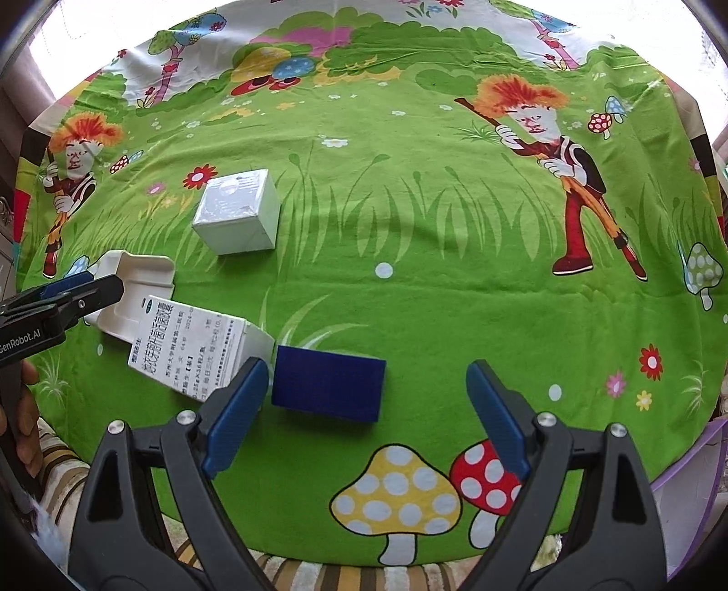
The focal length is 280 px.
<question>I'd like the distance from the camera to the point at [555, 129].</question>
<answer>21.7 cm</answer>
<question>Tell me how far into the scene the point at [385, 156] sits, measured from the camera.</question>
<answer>20.0 cm</answer>
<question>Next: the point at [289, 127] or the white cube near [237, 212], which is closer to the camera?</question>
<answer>The white cube near [237, 212]</answer>
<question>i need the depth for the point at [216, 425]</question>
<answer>6.7 cm</answer>
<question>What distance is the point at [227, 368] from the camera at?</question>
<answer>9.9 cm</answer>
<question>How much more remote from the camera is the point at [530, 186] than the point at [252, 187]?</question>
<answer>4.0 cm</answer>
